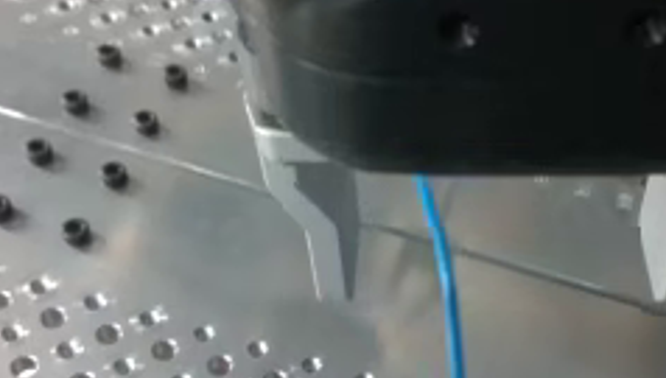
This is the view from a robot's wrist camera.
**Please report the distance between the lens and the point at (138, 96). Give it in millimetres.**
It's 378 millimetres away.

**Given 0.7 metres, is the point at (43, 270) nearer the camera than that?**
yes

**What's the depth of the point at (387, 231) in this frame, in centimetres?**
Roughly 33.5 centimetres.

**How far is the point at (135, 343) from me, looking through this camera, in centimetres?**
It's about 30.3 centimetres away.

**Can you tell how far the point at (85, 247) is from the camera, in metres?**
About 0.327 metres from the camera.

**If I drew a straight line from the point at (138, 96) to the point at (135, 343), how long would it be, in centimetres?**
About 12.0 centimetres, straight-line.

